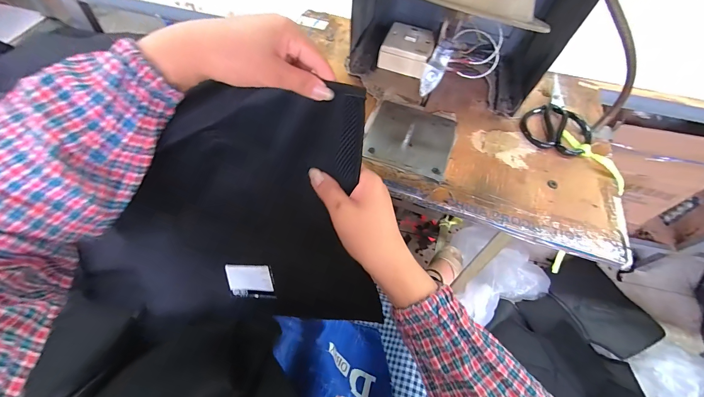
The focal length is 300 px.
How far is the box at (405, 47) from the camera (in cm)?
55.1
